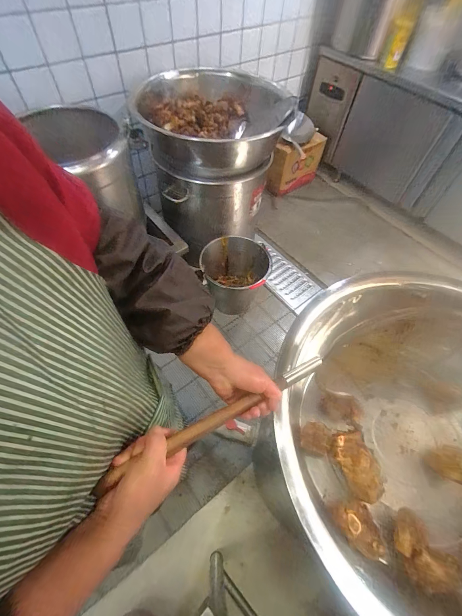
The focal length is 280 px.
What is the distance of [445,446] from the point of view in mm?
718

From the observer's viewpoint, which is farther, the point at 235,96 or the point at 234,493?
the point at 235,96

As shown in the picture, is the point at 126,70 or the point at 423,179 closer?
the point at 126,70

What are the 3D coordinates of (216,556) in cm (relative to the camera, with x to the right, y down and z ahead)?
(-5.4, 90.2, 102.8)

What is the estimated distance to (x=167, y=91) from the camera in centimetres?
151.8

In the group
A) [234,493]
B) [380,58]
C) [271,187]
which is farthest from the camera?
[271,187]

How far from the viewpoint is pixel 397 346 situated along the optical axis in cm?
62.7

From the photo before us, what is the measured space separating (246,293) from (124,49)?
140.0 cm

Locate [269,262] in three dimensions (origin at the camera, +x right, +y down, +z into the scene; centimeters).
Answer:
(22.2, -25.9, 162.5)

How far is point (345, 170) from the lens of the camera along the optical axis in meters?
2.437

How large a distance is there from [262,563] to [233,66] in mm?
2879

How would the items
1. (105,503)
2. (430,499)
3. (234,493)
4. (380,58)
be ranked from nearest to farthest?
(105,503) < (430,499) < (234,493) < (380,58)

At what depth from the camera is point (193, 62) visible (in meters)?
1.584

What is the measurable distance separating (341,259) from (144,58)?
1.709 meters

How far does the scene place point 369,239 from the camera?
2.094 meters

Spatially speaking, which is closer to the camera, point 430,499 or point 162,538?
point 430,499

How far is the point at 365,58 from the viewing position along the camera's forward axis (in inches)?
76.63

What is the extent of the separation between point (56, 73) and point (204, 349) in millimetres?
1558

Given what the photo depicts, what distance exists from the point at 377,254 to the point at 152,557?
2112 millimetres

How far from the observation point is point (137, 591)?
1.002 metres

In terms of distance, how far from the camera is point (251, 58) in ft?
6.892

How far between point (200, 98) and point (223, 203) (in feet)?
2.264

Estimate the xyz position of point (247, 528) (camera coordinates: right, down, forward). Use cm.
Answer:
(6.7, 89.8, 115.1)
